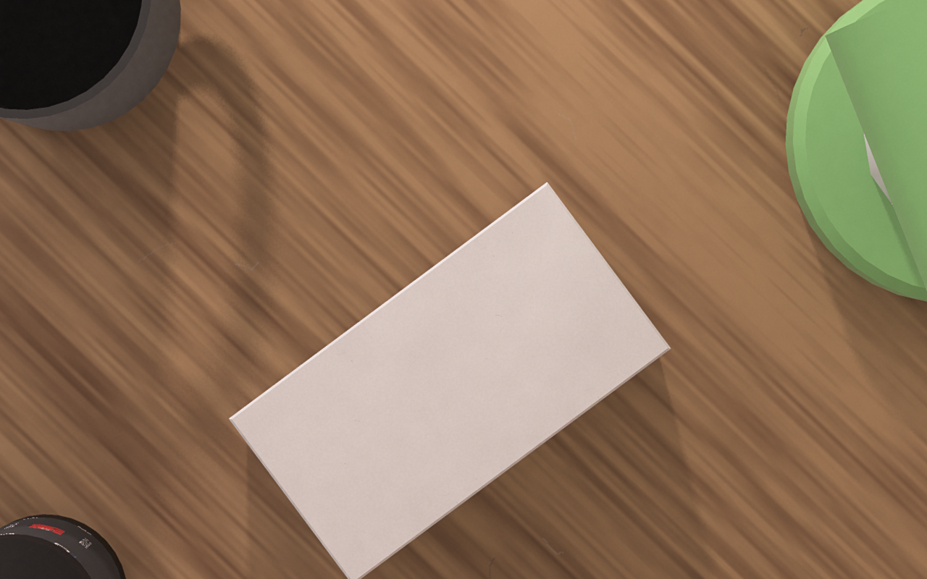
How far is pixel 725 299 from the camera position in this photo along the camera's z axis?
1206 millimetres

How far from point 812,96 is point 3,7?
0.973 ft

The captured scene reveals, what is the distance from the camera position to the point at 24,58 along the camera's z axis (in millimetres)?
1200

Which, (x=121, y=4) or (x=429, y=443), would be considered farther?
(x=121, y=4)

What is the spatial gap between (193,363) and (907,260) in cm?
26.3

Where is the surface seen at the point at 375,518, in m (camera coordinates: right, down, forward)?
(-0.030, 0.078, 1.115)

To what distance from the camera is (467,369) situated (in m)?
1.115

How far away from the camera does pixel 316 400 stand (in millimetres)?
1115

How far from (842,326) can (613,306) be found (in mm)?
127

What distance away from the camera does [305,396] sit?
43.89 inches

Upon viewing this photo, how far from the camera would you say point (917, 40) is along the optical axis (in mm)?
1023

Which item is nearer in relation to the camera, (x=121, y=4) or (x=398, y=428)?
(x=398, y=428)

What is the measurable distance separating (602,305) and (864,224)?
11.5 cm

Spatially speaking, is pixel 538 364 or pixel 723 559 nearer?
pixel 538 364

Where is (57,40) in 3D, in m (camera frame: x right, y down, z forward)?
(-0.148, -0.091, 1.200)

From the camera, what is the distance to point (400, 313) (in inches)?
43.88

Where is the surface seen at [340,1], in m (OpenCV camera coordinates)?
(-0.045, -0.106, 1.204)

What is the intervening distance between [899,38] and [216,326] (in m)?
0.304

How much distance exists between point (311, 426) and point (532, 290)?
0.289 feet

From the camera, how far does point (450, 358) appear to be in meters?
1.115

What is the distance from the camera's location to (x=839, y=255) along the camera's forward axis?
1.185 m
